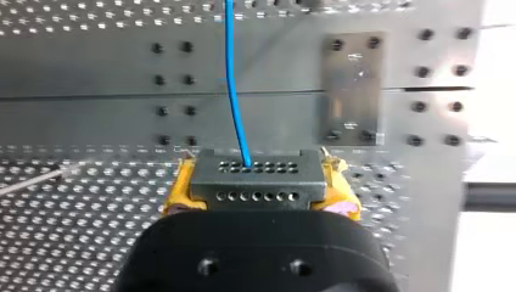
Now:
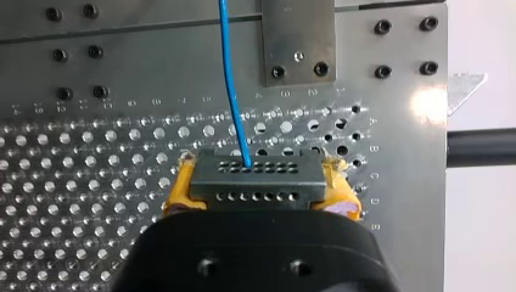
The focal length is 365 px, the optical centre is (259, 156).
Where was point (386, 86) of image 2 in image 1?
[418, 152]
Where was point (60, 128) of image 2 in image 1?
[158, 165]
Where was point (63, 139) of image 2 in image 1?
[160, 173]
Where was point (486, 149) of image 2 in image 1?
[496, 201]
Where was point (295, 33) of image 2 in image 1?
[348, 107]
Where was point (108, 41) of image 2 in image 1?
[202, 103]
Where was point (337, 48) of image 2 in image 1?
[381, 120]
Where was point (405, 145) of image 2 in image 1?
[431, 196]
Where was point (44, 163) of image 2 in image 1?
[143, 190]
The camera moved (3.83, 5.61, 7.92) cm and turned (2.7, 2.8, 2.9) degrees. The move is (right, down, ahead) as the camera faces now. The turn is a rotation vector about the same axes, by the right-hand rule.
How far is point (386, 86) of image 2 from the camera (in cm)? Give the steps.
In image 1: (418, 152)
Lens distortion: small
Without the rotation = (418, 152) rotated by (-2.7, -2.8, -2.9) degrees = (397, 162)
Parallax in y = 162 - 86 = 76 px
Pixels from centre = 162 - 156 = 6 px
Depth = (focal length · move down - pixels from centre · move ahead) / parallax = (365 · 5.61 - 6 · 7.92) / 76 = (2047.65 - 47.52) / 76 = 2000.13 / 76 = 26.3 cm
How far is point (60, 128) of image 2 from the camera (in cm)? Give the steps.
In image 1: (158, 165)
Lens distortion: small
Without the rotation = (158, 165) rotated by (-2.7, -2.8, -2.9) degrees = (139, 188)
Parallax in x = 139 - 60 = 79 px
Pixels from centre = 139 - 259 = -120 px
Depth = (focal length · move right - pixels from centre · move ahead) / parallax = (365 · 3.83 - (-120) · 7.92) / 79 = (1397.95 - (-950.4)) / 79 = 2348.35 / 79 = 29.7 cm
